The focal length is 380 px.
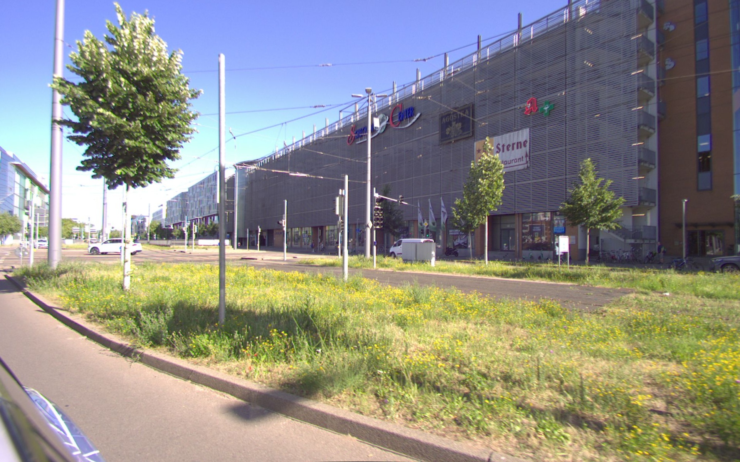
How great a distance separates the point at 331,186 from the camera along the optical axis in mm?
72829

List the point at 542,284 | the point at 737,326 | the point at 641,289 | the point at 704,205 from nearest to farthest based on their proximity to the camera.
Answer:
1. the point at 737,326
2. the point at 641,289
3. the point at 542,284
4. the point at 704,205

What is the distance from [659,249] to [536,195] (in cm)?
1103

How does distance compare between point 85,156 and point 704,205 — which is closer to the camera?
point 85,156

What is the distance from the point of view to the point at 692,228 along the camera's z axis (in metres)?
32.6

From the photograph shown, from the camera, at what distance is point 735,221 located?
3045 centimetres

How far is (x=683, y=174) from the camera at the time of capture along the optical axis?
33253mm

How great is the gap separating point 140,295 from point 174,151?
3578mm

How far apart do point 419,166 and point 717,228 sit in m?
31.2

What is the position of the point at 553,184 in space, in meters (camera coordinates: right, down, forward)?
(18.25, -4.21, 37.09)

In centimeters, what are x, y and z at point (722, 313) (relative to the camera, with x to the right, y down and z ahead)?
(814, 185, 874)

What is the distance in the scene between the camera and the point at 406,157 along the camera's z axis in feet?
205

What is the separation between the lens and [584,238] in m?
35.7

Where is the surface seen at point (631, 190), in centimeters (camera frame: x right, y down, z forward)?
(2207, -317, 3169)

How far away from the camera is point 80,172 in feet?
28.1

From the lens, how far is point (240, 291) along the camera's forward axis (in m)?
11.3

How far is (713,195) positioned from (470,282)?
2924 centimetres

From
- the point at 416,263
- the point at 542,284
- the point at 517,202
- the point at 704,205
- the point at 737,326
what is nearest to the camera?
the point at 737,326

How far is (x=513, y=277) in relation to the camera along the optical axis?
1686 centimetres

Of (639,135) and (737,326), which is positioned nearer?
(737,326)

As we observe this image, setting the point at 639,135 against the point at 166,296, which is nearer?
the point at 166,296

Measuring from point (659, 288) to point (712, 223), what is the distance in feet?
88.4

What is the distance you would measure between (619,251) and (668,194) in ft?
22.1
